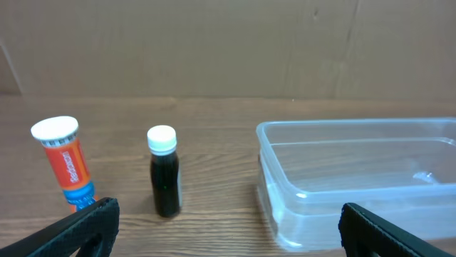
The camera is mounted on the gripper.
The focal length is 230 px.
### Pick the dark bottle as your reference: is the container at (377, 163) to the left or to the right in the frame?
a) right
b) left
a

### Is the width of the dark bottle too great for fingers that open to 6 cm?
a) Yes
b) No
b

